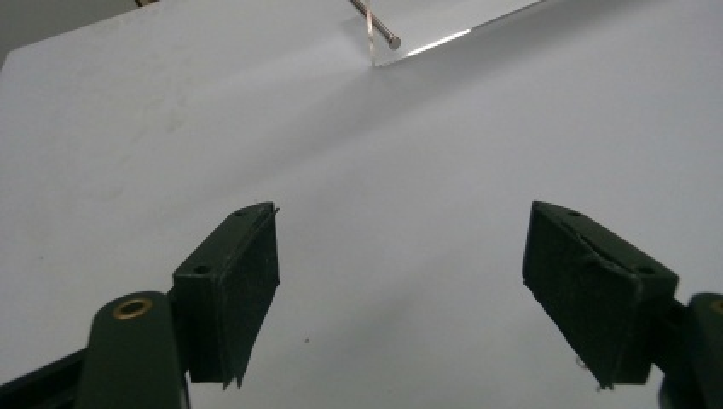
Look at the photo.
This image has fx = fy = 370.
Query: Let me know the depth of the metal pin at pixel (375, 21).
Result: 10.4 inches
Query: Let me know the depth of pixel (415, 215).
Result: 6.8 inches
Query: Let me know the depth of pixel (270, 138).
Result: 8.4 inches
